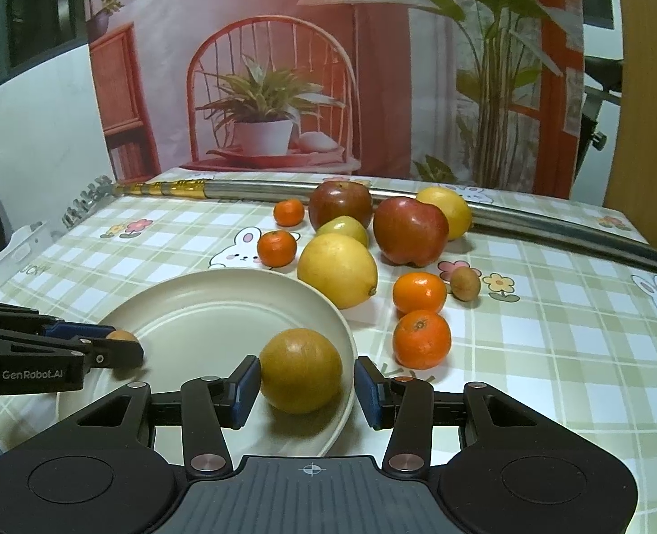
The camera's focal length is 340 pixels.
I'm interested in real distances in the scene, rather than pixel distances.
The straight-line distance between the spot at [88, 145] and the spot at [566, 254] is 154 centimetres.
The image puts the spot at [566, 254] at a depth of 32 centimetres.
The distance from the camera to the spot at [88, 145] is 107 centimetres.
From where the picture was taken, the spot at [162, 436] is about 15 centimetres away.
